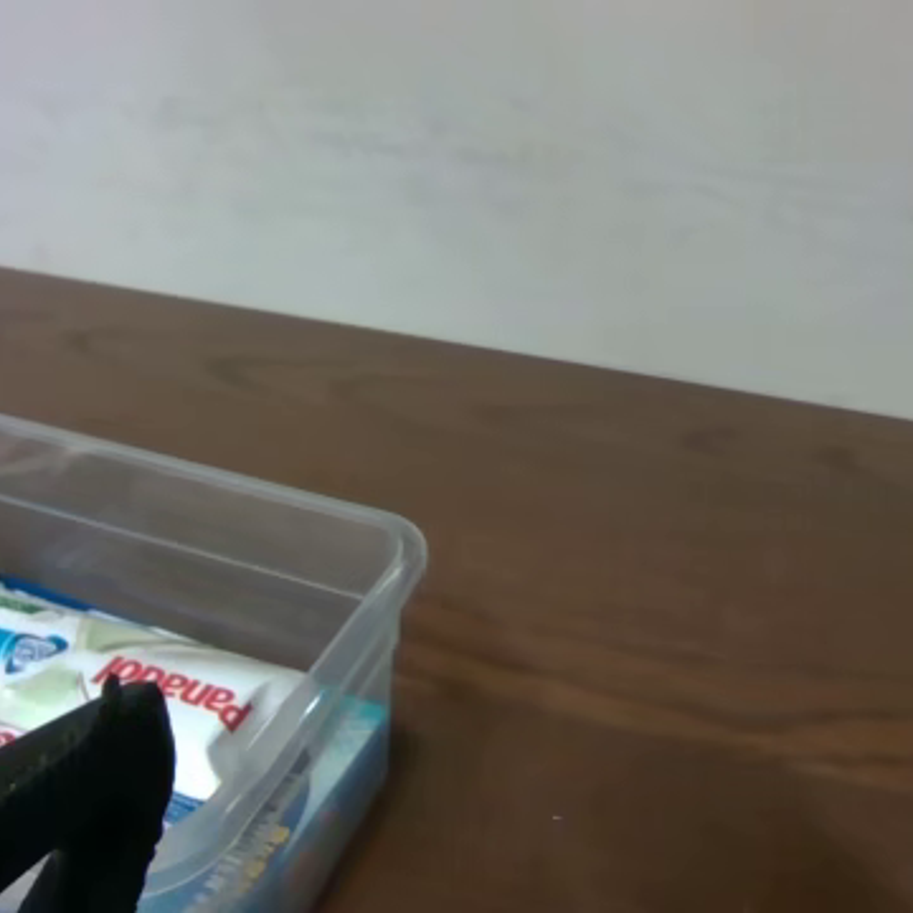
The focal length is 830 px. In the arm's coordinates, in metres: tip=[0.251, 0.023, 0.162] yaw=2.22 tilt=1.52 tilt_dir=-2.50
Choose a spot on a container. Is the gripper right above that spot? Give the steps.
Container: at (219, 556)
Spot straight below the gripper: below the picture
Gap right in the picture ≈ -0.121 m
Gap up in the picture ≈ 0.172 m
Picture right, in the arm's axes = (cos(yaw), sin(yaw)) = (cos(2.22), sin(2.22)) = (-0.605, 0.797)
Picture up, in the arm's axes = (-sin(yaw), cos(yaw)) = (-0.797, -0.605)
Move = gap right * picture right + gap up * picture up = -0.121 * (-0.605, 0.797) + 0.172 * (-0.797, -0.605) = (-0.064, -0.200) m
New position = tip + move = (0.251, 0.023) + (-0.064, -0.200) = (0.187, -0.177) m
Distance to move = sqrt((-0.064)^2 + (-0.200)^2) = 0.210 m
Lined up (within 0.02 m)? 0.210 >= 0.02, so no
